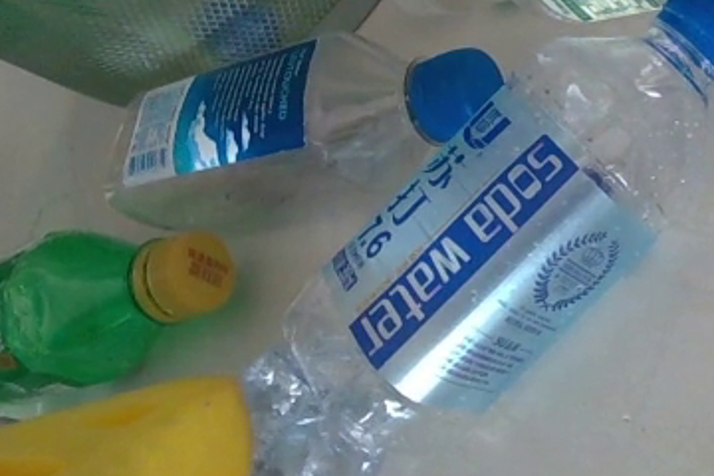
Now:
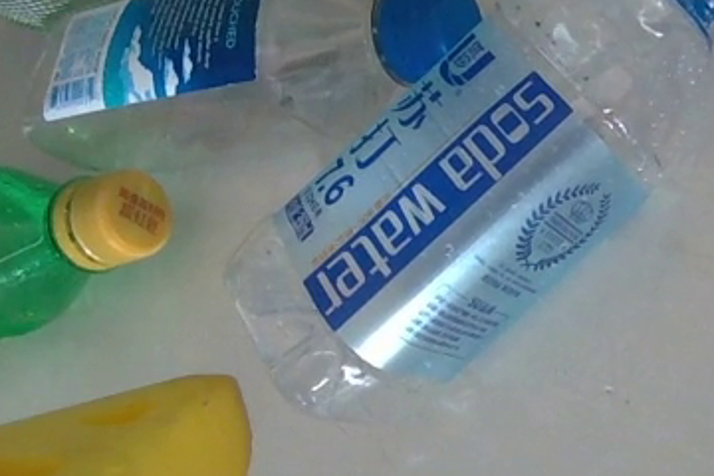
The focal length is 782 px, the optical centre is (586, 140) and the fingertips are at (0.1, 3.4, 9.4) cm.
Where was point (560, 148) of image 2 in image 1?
[569, 201]
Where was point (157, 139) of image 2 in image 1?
[221, 202]
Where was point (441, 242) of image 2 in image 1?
[467, 289]
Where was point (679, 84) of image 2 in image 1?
[676, 138]
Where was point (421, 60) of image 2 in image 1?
[450, 122]
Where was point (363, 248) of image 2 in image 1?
[400, 296]
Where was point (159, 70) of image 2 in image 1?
[222, 140]
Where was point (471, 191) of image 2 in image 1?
[492, 242]
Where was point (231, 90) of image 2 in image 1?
[283, 156]
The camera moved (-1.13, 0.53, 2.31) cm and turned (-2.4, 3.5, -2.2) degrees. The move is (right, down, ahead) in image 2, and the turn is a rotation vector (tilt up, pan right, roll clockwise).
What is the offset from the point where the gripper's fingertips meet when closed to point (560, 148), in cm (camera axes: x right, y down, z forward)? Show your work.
Match in image 1: (569, 201)
Lens distortion: small
Without the rotation = (569, 201) rotated by (2.4, -3.5, 2.2) degrees = (519, 167)
Shift in x = 519 − 560 = -41 px
Pixels from centre = 519 − 586 = -67 px
Depth = (focal length × move right − pixels from centre × move ahead) / shift = (782 × (-1.13) − (-67) × 2.31) / (-41) = (-883.66 − (-154.77)) / (-41) = -728.89 / (-41) = 17.8 cm
Right of the camera = (x − centre x) × depth / focal length = (560 − 586) × 17.8 / 782 = -0.6 cm
Down from the camera = (y − centre y) × depth / focal length = (148 − 140) × 17.8 / 782 = 0.2 cm
Offset = (right, down, depth) − fingertips = (-0.6, 0.2, 17.8) − (0.1, 3.4, 9.4) = (-0.7, -3.2, 8.4) cm
Between the fingers? no
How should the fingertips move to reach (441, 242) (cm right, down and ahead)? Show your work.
Match in image 1: (467, 289)
Lens distortion: small
Without the rotation = (467, 289) rotated by (2.4, -3.5, 2.2) degrees = (414, 251)
Shift in x = 414 − 441 = -27 px
Pixels from centre = 414 − 586 = -172 px
Depth = (focal length × move right − pixels from centre × move ahead) / shift = (782 × (-1.13) − (-172) × 2.31) / (-27) = (-883.66 − (-397.32)) / (-27) = -486.34 / (-27) = 18.0 cm
Right of the camera = (x − centre x) × depth / focal length = (441 − 586) × 18.0 / 782 = -3.3 cm
Down from the camera = (y − centre y) × depth / focal length = (242 − 140) × 18.0 / 782 = 2.3 cm
Offset = (right, down, depth) − fingertips = (-3.3, 2.3, 18.0) − (0.1, 3.4, 9.4) = (-3.4, -1.1, 8.6) cm
Between the fingers? no
